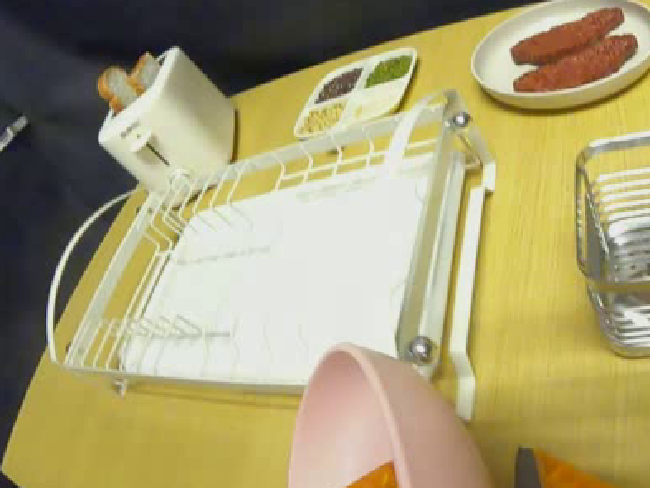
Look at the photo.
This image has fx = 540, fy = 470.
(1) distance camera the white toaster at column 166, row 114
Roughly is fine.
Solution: Its depth is about 64 centimetres.
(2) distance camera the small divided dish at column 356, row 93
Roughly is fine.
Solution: Its depth is about 63 centimetres.
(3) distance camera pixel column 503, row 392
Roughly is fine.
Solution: Its depth is about 31 centimetres.
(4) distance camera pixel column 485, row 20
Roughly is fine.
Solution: Its depth is about 62 centimetres.
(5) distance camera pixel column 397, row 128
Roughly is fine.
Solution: Its depth is about 43 centimetres.
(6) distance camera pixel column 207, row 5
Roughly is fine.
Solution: Its depth is about 80 centimetres.
